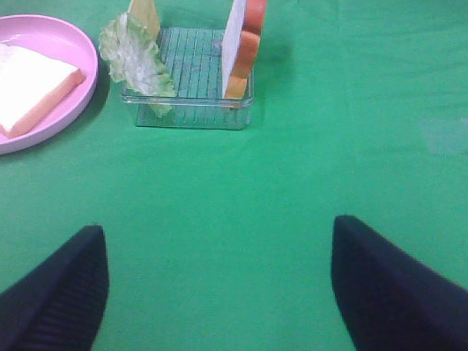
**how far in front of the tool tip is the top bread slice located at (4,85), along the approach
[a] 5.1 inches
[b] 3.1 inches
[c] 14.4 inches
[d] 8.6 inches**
[c] 14.4 inches

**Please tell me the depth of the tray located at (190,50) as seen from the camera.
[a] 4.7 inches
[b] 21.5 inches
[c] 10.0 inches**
[b] 21.5 inches

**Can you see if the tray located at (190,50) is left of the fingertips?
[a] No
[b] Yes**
[b] Yes

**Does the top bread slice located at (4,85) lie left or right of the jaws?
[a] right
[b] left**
[b] left

